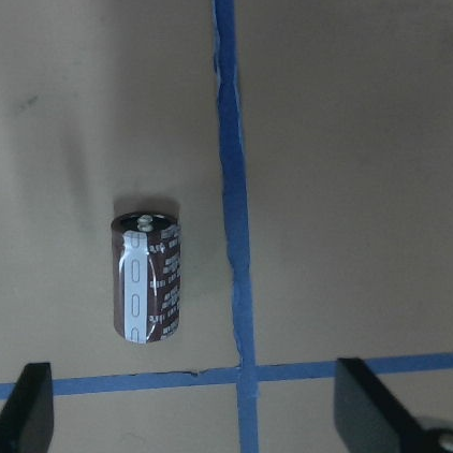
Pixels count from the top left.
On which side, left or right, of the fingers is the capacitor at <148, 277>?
left
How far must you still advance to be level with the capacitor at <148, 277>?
48 mm
